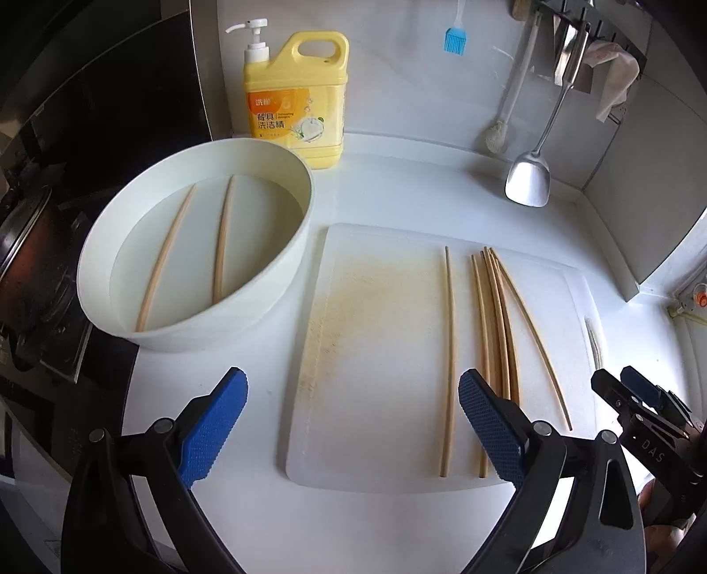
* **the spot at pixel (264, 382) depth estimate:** 0.221 m
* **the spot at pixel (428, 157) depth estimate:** 0.419 m
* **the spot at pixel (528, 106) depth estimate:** 0.304 m
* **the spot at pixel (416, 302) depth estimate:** 0.261 m
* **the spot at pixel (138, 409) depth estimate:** 0.190 m
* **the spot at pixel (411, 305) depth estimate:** 0.259 m
